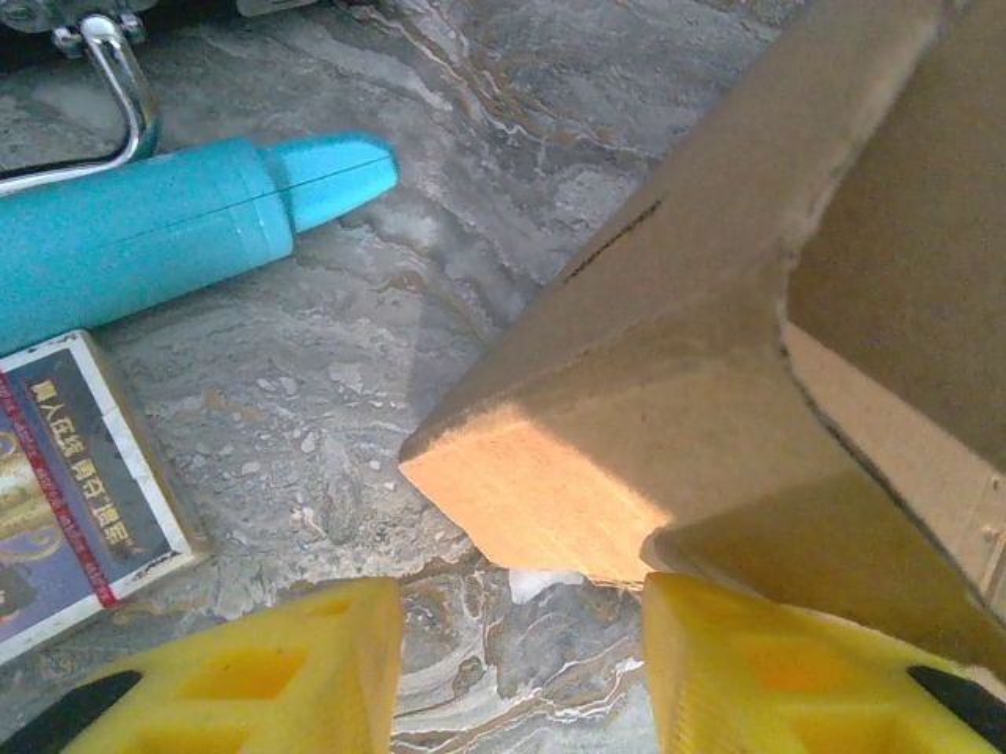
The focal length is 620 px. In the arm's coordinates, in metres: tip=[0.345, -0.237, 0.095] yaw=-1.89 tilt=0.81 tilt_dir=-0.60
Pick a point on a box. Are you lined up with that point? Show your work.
Box: pixel (91, 525)
Going straight down, the gripper lands at: (439, 597)
Error right in the picture ≈ -0.079 m
Error up in the picture ≈ 0.015 m
Picture right, in the arm's axes = (cos(yaw), sin(yaw)) = (cos(-1.89), sin(-1.89)) = (-0.314, -0.949)
Picture up, in the arm's axes = (-sin(yaw), cos(yaw)) = (0.949, -0.314)
Move = error right · picture right + error up · picture up = -0.079 · (-0.314, -0.949) + 0.015 · (0.949, -0.314) = (0.039, 0.070) m
New position = tip + move = (0.345, -0.237) + (0.039, 0.070) = (0.384, -0.167) m
Distance to move = √(0.039² + 0.070²) = 0.080 m
Lined up (within 0.02 m)? 0.080 ≥ 0.02, so no
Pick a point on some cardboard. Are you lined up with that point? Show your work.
Cardboard: pixel (637, 432)
Going straight down, the gripper lands at: (439, 597)
Error right in the picture ≈ 0.005 m
Error up in the picture ≈ 0.021 m
Picture right, in the arm's axes = (cos(yaw), sin(yaw)) = (cos(-1.89), sin(-1.89)) = (-0.314, -0.949)
Picture up, in the arm's axes = (-sin(yaw), cos(yaw)) = (0.949, -0.314)
Move = error right · picture right + error up · picture up = 0.005 · (-0.314, -0.949) + 0.021 · (0.949, -0.314) = (0.018, -0.011) m
New position = tip + move = (0.345, -0.237) + (0.018, -0.011) = (0.363, -0.248) m
Distance to move = √(0.018² + (-0.011)²) = 0.021 m
Lined up (within 0.02 m)? 0.021 ≥ 0.02, so no
